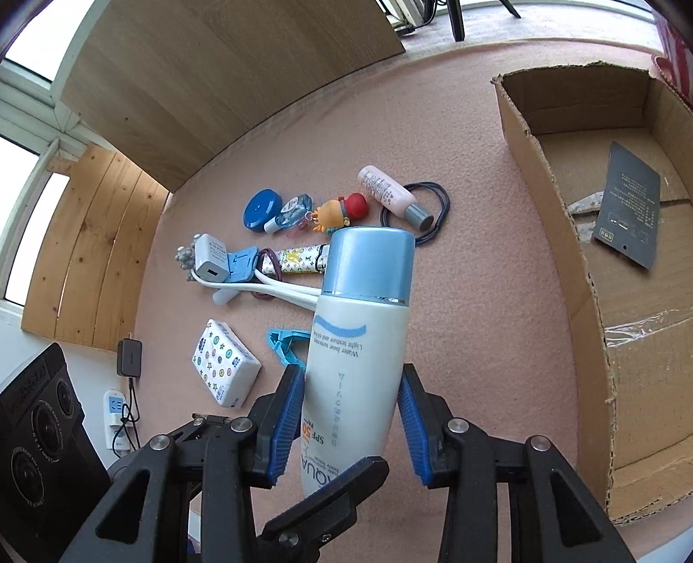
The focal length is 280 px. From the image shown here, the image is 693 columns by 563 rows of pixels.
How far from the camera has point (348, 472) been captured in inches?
2.97

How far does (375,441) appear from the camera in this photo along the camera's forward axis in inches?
3.73

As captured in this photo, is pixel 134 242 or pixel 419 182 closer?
pixel 419 182

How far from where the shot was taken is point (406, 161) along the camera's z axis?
0.224 metres

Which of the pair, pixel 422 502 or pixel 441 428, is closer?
pixel 441 428

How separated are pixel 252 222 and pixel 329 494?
270mm

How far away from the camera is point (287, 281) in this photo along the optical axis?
25.0cm

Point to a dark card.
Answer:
(628, 215)

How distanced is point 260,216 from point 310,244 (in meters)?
0.076

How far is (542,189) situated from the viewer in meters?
0.120

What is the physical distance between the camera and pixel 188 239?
39.3 cm

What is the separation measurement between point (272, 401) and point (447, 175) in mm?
197

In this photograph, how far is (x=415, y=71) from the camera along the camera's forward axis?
0.259 meters

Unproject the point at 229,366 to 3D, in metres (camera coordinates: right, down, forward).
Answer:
(-0.100, 0.071, 0.217)

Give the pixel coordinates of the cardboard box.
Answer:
[641, 302]

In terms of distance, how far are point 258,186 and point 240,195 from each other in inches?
1.41

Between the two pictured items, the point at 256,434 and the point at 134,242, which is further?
the point at 134,242

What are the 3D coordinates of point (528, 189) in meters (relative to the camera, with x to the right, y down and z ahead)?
(0.129, -0.067, 0.163)

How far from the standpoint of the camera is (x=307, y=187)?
27.7 centimetres
